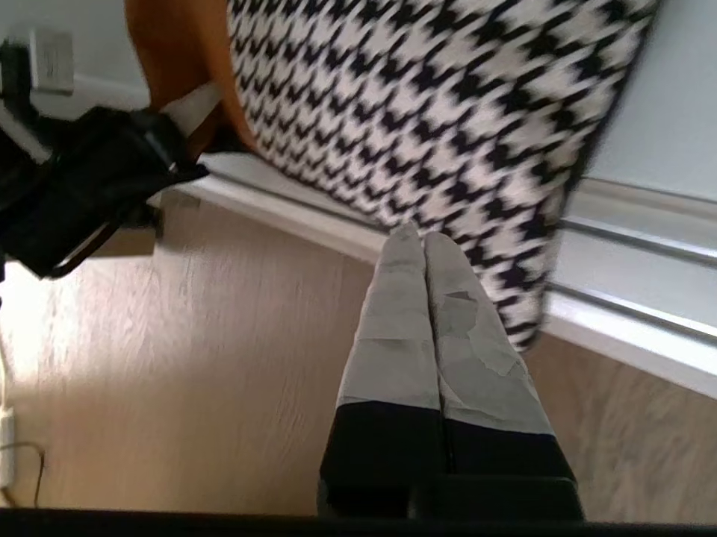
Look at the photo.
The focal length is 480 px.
What is the distance between the camera and the surface at [53, 496]? I need it in cm. Round it.
116 cm

Estimate the camera's range to the surface at [340, 301]. I need it in cm. Round it.
52 cm

From where the camera stands, is the surface at [106, 84] or the surface at [1, 399] closer?
the surface at [106, 84]

camera to the surface at [479, 194] distance pls
I need it in cm. Round it.
22 cm

